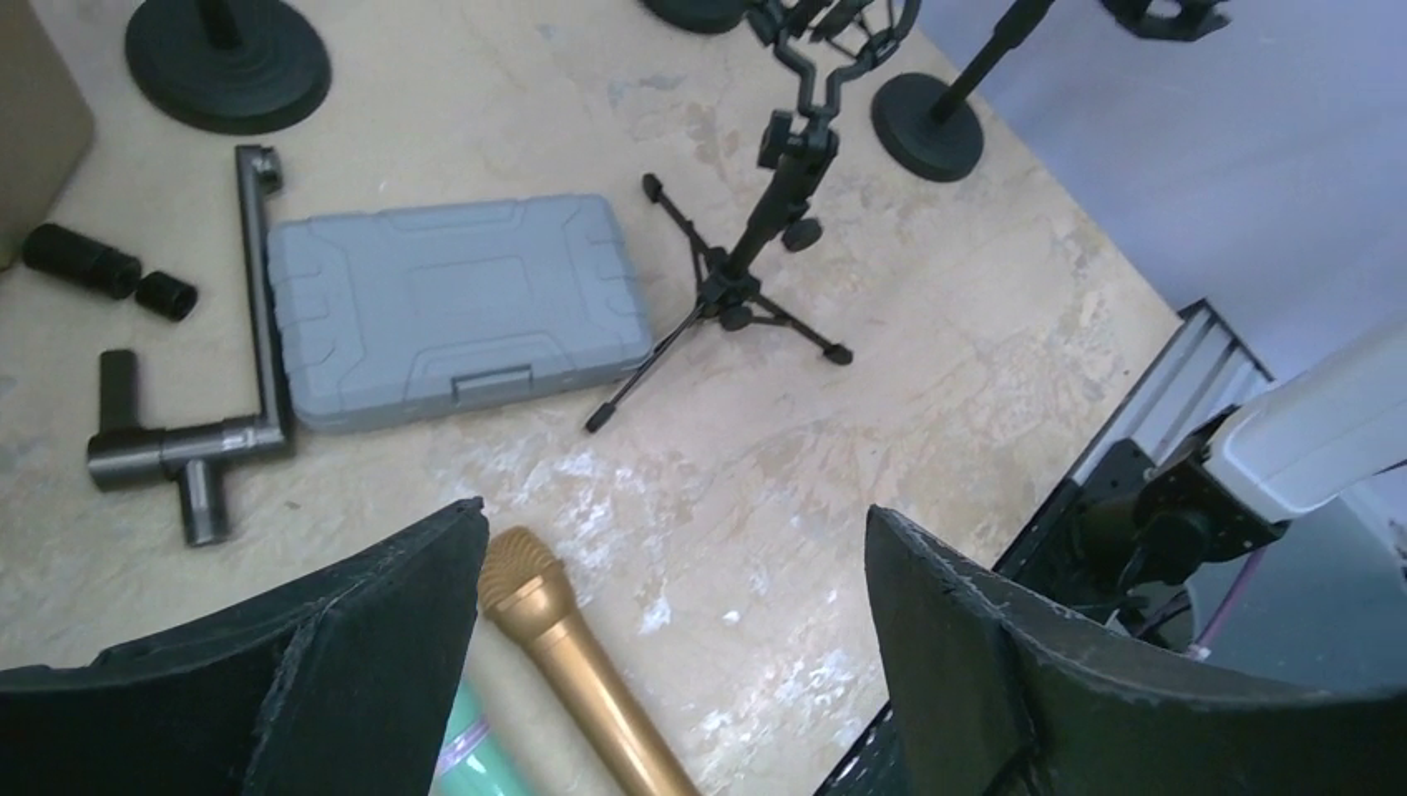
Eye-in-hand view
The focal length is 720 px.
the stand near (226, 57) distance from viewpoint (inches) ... 17
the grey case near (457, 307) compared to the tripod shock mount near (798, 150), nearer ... tripod shock mount
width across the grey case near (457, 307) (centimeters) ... 12
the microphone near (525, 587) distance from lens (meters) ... 0.36
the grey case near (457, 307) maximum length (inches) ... 8
